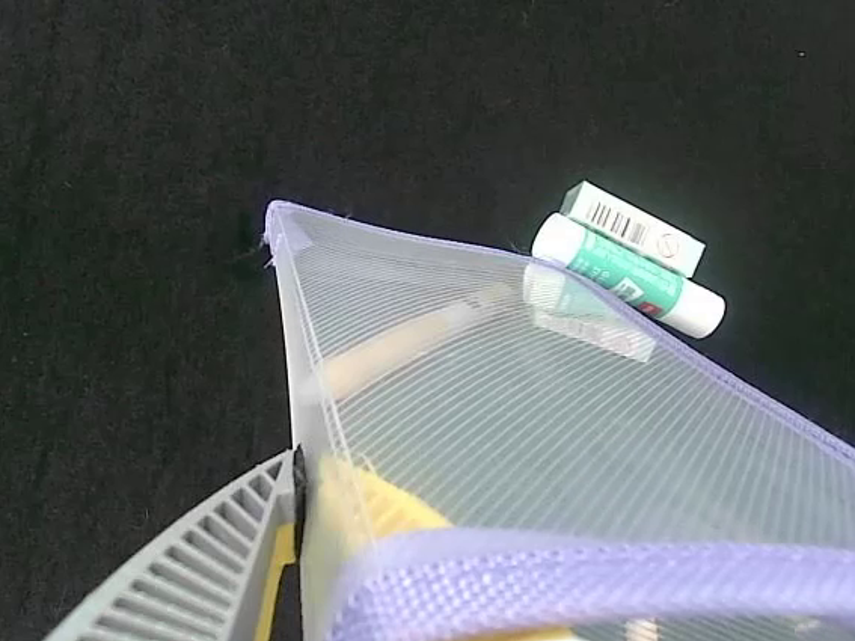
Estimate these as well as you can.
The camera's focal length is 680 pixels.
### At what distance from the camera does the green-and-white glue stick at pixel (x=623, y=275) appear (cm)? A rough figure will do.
around 29 cm

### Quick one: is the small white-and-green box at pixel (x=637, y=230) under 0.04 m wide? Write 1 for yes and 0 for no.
1

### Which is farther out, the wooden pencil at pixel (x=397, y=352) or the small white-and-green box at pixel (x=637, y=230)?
the small white-and-green box

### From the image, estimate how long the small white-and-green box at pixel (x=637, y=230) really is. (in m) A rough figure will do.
around 0.06 m

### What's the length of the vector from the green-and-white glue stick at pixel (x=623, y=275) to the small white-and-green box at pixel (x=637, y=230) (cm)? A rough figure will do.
around 2 cm

